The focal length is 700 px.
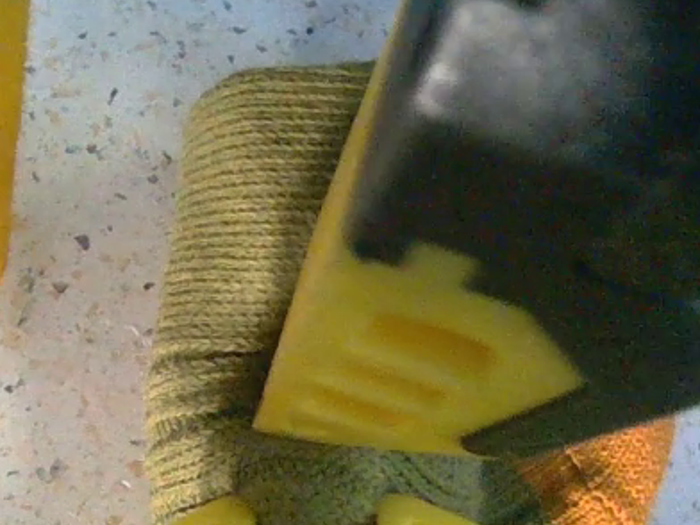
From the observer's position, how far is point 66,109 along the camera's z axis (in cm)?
12.8

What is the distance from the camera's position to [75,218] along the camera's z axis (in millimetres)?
123

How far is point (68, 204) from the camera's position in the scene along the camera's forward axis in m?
0.123

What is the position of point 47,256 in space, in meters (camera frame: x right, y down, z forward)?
(-0.053, -0.001, 0.118)

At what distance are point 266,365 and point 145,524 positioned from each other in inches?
1.54

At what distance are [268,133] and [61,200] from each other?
4.6 cm

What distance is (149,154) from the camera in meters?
0.132

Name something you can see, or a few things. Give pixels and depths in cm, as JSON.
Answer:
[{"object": "olive-green sock", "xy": [227, 290], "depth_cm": 10.0}]

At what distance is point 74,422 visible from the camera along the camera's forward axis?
0.112 meters

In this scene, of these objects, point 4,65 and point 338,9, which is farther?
point 338,9

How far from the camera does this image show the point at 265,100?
0.336 ft

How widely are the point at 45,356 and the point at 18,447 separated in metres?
0.015

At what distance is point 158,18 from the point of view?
14.2 centimetres

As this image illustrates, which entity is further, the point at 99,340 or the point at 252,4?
the point at 252,4

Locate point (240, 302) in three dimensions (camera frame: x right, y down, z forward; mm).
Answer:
(-16, 6, 99)

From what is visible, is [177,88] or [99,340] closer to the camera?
[99,340]

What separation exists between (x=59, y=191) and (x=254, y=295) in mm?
49

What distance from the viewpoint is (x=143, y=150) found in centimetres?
13.2
